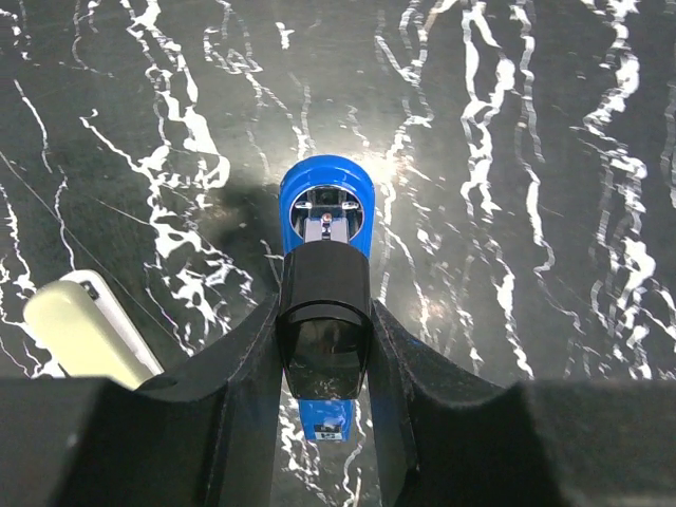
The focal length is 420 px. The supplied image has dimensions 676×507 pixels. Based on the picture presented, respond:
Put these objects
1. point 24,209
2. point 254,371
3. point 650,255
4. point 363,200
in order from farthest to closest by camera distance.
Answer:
1. point 650,255
2. point 24,209
3. point 363,200
4. point 254,371

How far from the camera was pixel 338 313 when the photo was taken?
0.114 m

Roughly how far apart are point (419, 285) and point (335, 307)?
0.657 ft

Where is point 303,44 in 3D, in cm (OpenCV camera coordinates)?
(-1.7, -13.7, 26.7)

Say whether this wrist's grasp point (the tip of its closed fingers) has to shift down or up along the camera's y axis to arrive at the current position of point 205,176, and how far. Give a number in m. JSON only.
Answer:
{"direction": "up", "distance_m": 0.069}

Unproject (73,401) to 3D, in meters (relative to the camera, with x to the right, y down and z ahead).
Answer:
(-0.021, 0.012, 0.033)

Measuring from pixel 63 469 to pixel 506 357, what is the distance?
1.130 feet

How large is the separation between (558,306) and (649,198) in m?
0.118

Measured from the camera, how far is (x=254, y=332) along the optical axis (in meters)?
0.105

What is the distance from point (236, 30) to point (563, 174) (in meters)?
0.259

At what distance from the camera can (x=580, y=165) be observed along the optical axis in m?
0.319

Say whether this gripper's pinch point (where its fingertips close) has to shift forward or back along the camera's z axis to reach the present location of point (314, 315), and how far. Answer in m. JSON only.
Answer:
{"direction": "back", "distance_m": 0.036}

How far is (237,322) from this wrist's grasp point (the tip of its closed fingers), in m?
0.148

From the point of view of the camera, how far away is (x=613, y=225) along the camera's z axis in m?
0.332

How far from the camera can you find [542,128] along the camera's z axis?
30.9 cm

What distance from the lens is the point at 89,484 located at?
3.0 cm

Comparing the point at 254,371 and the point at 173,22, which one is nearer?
the point at 254,371

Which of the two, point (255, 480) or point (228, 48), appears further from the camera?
point (228, 48)

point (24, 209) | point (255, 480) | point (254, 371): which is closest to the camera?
point (255, 480)

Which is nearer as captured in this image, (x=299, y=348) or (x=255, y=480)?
(x=255, y=480)

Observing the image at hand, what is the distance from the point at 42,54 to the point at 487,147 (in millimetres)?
292

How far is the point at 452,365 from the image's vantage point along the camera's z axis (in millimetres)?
83

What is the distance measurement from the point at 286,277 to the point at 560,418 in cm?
10.1

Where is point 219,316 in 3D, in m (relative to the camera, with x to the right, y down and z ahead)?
(-0.075, 0.040, 0.278)

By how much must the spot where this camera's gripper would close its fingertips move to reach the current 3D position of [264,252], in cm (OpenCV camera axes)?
(-4.2, -2.1, 13.0)

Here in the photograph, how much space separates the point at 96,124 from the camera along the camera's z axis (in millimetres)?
249

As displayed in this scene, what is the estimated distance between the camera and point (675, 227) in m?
0.345
